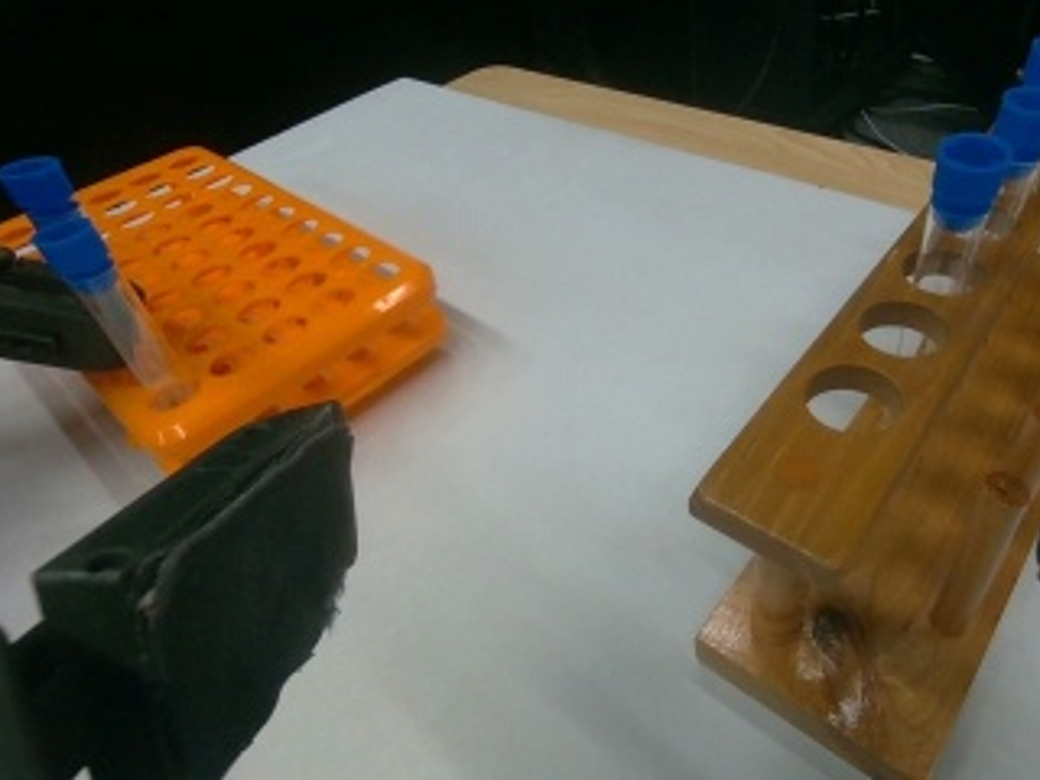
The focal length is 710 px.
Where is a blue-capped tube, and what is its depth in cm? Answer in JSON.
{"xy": [69, 245], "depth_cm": 20.4}
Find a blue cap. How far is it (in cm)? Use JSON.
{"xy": [976, 154], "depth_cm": 17.1}
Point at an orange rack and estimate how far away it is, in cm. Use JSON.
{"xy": [290, 303], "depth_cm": 28.8}
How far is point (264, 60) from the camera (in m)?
1.070
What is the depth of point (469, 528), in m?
0.257
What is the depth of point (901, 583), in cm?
20.8
